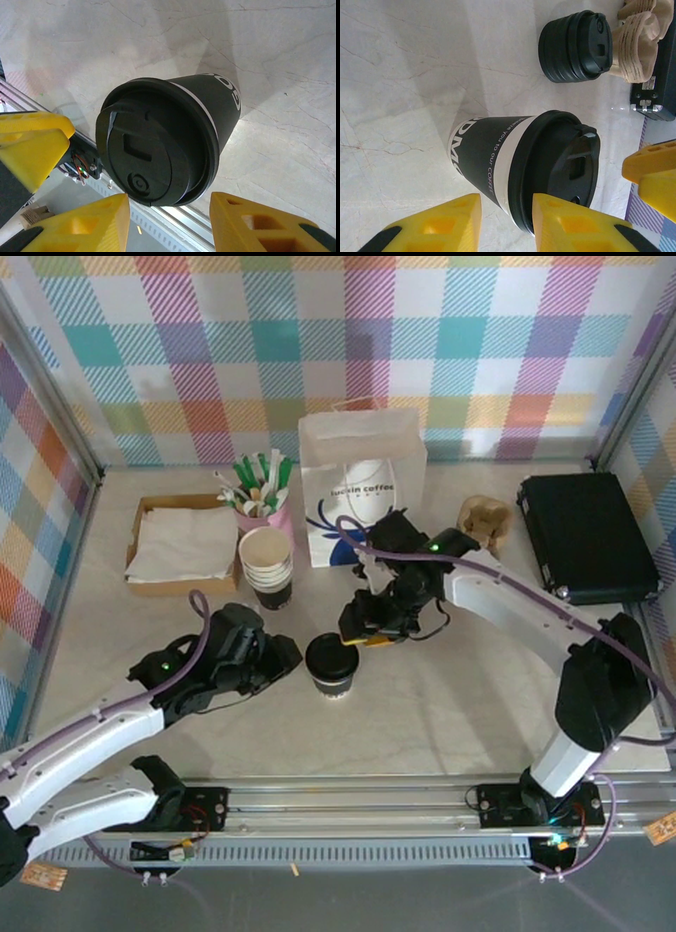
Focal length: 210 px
From the lens, the coffee seen at (497,157) is about 132 millimetres away.
The picture puts the point at (492,65) at a depth of 236 millimetres.
Measured from the camera, the point at (364,218) is 170 millimetres away.
The estimated depth of the point at (604,31) from the camera is 264 millimetres.
Looking through the camera, the point at (403,70) is about 177 millimetres away.
The point at (421,34) has a depth from the camera of 182 millimetres.
